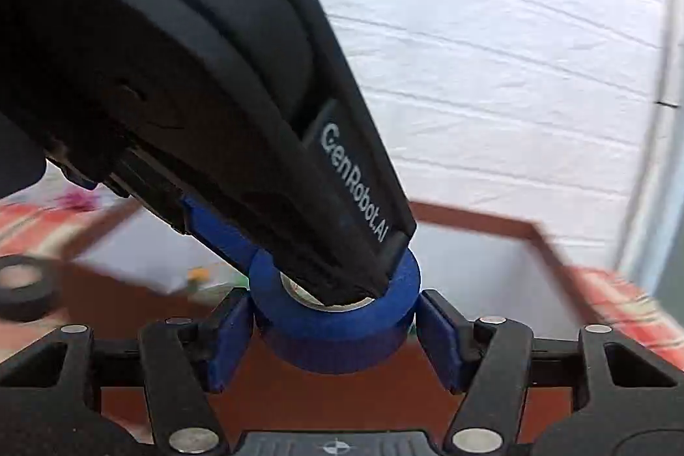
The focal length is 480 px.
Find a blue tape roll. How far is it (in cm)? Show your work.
Position in the image: (313, 339)
Edge pixels: (255, 312), (413, 312)
Size in pixels = 413 - 255 = 158 px
Real size: about 4.4 cm
Depth = focal length * real size / size in pixels = 480 * 4.4 / 158 = 13.4 cm
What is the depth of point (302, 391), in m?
0.208
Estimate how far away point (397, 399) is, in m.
0.203
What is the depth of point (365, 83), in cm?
55.1
